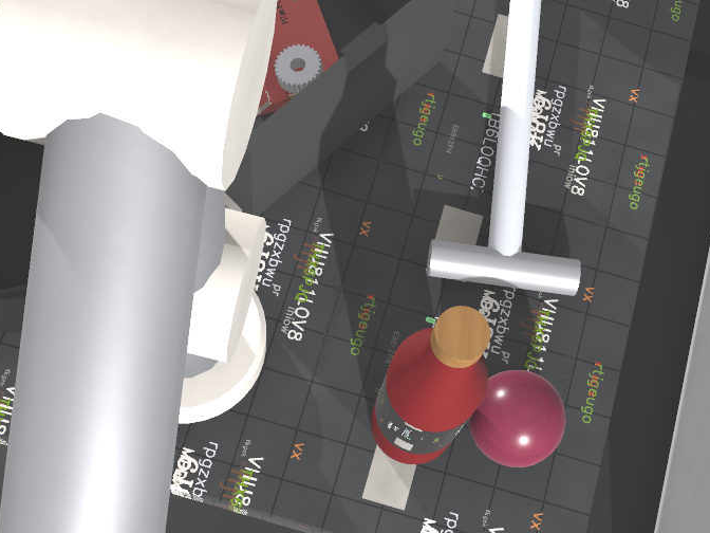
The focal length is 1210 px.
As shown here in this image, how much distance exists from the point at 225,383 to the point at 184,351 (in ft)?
1.05

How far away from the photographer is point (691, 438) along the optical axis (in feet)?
5.70

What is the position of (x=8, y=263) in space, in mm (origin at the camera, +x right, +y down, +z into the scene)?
(-246, -2, 875)

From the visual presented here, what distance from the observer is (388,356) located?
876 millimetres

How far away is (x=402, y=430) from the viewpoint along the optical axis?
2.518 feet

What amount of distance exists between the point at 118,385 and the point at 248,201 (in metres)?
0.41

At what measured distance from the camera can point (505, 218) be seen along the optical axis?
89.0 cm

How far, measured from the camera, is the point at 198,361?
0.80 m

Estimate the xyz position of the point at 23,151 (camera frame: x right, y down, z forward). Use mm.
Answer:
(-244, -84, 904)

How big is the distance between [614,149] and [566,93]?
0.194 ft

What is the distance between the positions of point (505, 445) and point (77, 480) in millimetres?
391

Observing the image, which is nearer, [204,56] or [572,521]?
[204,56]

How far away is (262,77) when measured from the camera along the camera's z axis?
0.54 metres

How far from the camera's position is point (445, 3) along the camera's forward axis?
33.83 inches

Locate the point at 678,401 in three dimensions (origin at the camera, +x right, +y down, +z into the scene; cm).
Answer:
(50.0, 20.8, 185.7)

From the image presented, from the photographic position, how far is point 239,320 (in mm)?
717

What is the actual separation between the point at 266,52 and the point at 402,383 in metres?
0.25

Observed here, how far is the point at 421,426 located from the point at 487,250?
0.19 m

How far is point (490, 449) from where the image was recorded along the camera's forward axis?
0.81 m
